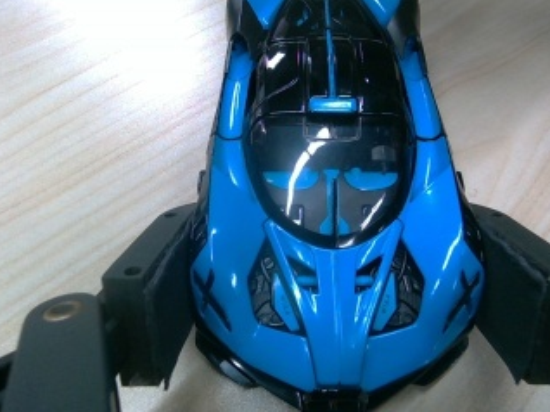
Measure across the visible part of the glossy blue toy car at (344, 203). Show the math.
Actual size ~ 5.7 cm
Edge pixels: (199, 203), (466, 203)
Size in the image = 466 - 199 = 267 px
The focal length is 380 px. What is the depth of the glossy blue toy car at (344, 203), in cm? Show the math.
Distance from the camera = focal length * actual size / size in the image = 380 * 5.7 / 267 = 8.1 cm
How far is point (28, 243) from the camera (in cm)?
11.1
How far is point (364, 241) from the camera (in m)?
0.076
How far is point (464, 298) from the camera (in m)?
0.072
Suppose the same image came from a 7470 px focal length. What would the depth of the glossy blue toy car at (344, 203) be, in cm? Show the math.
Distance from the camera = focal length * actual size / size in the image = 7470 * 5.7 / 267 = 159.5 cm
